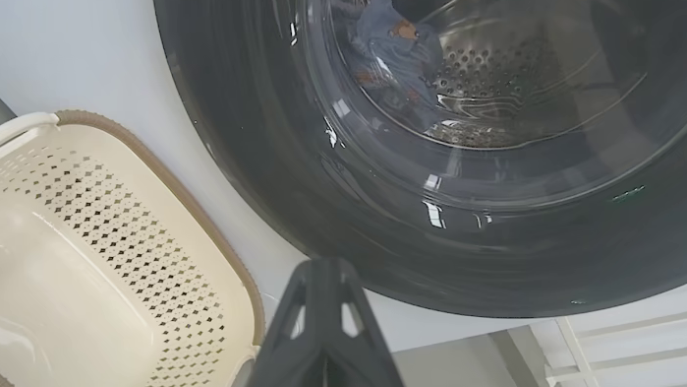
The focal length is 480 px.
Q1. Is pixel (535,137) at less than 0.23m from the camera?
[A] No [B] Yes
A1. [A] No

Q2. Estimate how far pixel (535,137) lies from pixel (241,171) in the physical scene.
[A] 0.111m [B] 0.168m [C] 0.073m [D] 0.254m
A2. [D] 0.254m

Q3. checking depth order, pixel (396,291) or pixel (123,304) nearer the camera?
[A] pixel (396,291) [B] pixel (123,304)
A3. [A] pixel (396,291)

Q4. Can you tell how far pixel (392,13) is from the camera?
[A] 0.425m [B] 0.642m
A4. [A] 0.425m

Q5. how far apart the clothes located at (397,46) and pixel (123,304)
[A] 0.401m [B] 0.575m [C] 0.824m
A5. [A] 0.401m

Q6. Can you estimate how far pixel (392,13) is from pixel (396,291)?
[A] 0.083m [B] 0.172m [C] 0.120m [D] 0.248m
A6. [D] 0.248m

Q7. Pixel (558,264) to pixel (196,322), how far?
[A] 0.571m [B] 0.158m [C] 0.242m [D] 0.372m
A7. [D] 0.372m

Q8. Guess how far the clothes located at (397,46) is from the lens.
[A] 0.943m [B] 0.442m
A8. [B] 0.442m

